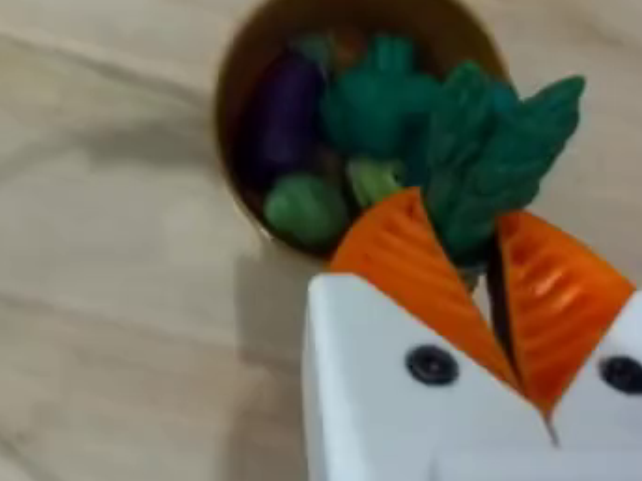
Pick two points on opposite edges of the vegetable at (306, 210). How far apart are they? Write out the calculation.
True size ≈ 3.1 cm
Opposite edges: (292, 237), (323, 182)
Apparent size = √((323 − 292)² + (237 − 182)²) = 63 px
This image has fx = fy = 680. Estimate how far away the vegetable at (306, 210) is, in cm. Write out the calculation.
Depth = focal length × true size ÷ apparent size = 680 × 3.1 ÷ 63 = 33.5 cm
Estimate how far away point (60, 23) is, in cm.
40.4
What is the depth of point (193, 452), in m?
0.385
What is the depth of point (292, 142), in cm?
36.7
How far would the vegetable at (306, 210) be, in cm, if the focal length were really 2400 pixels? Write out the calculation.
Depth = focal length × true size ÷ apparent size = 2400 × 3.1 ÷ 63 = 118.1 cm
